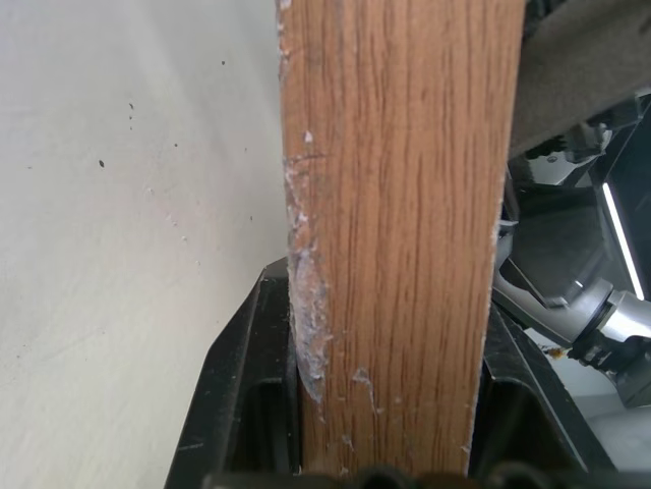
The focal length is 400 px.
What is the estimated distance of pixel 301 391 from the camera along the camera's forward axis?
6.2 centimetres

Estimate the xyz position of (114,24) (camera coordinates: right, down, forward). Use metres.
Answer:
(-0.096, -0.101, 0.180)

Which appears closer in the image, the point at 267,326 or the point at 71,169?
the point at 267,326

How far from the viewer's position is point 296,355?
0.063 metres

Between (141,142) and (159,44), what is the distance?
5.9 centimetres

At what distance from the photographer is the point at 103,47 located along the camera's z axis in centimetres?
17.2

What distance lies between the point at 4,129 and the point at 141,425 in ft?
0.376

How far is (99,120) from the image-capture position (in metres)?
0.163

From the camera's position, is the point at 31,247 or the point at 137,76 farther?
the point at 137,76

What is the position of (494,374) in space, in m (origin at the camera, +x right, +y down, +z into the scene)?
(0.027, 0.020, 0.062)

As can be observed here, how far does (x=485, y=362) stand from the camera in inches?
2.55

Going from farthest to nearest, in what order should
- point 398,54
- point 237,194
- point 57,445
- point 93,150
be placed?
point 237,194, point 93,150, point 57,445, point 398,54

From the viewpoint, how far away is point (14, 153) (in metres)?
0.131

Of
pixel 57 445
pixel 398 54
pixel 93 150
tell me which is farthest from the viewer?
pixel 93 150

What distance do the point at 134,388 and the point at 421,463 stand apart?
129 mm

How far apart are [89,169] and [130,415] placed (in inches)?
3.75

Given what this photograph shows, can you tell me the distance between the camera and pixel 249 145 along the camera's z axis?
25.6 centimetres

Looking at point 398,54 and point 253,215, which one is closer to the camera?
point 398,54

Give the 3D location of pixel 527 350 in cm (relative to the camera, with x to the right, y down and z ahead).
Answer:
(3.5, 1.8, 6.8)

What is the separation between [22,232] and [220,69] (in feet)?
0.521

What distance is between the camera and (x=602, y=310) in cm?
26.1

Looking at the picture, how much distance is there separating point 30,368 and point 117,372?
1.22 inches

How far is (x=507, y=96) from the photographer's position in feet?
0.182
